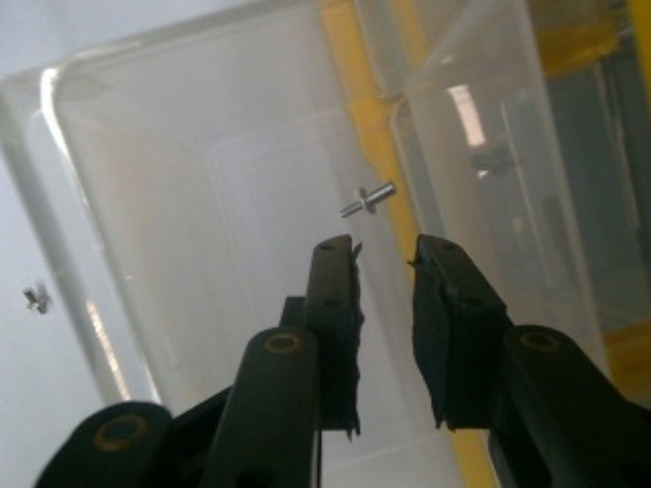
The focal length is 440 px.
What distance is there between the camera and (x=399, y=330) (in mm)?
272

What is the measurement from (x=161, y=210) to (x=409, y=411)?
195 mm

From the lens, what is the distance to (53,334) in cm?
26.2

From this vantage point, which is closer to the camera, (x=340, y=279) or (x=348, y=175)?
(x=340, y=279)

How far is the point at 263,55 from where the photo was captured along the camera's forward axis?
252 millimetres

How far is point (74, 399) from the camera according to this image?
0.266 metres

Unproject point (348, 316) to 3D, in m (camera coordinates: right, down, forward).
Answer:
(0.004, 0.013, 0.077)

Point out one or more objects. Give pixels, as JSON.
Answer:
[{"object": "clear drawer", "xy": [159, 184]}]

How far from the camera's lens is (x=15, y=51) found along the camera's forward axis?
24.6 centimetres

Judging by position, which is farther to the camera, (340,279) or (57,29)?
(57,29)

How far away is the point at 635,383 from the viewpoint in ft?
0.513

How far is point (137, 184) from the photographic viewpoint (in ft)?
0.839

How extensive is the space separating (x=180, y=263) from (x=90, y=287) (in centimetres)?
5.3

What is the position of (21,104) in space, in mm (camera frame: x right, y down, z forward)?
(-166, -76, 248)

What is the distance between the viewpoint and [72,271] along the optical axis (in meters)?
0.259

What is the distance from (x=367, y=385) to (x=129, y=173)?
0.189 m

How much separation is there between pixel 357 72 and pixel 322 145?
4.5 centimetres
